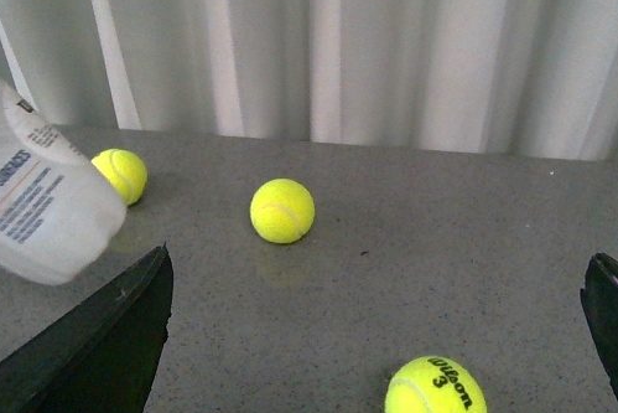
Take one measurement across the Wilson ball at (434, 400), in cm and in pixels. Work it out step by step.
Actual size ~ 6.5 cm
Edges: (384, 400), (486, 400)
Apparent size = 486 - 384 = 102 px
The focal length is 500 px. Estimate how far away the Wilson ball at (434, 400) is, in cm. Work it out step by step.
Depth = focal length * actual size / apparent size = 500 * 6.5 / 102 = 31.9 cm
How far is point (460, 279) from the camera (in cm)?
48.2
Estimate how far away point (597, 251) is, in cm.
52.5
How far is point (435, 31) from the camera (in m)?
0.631
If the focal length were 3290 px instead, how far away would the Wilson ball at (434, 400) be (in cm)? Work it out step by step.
Depth = focal length * actual size / apparent size = 3290 * 6.5 / 102 = 209.7 cm
